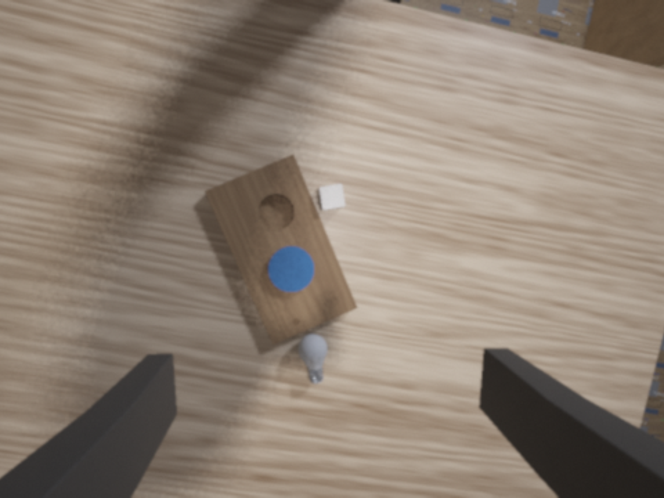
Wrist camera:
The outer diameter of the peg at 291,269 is 2 inches.
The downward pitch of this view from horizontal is 81 deg.
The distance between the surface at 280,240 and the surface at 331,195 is 3 inches.
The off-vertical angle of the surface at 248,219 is 90 deg.
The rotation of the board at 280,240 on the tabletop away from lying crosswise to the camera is 67 deg.
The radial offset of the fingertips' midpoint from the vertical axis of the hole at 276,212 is 3 inches.
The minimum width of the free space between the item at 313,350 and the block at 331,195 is 6 inches.
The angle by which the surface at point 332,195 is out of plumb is 90 deg.
